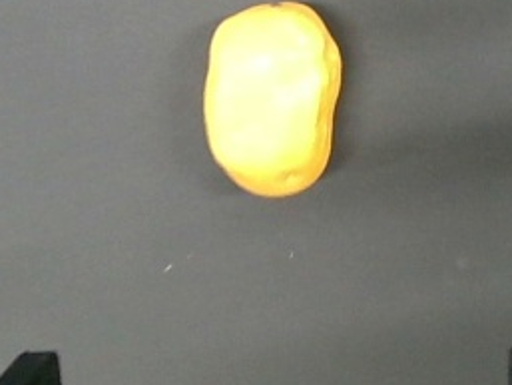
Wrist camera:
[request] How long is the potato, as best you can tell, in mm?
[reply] 89 mm
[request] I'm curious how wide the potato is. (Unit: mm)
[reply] 61 mm
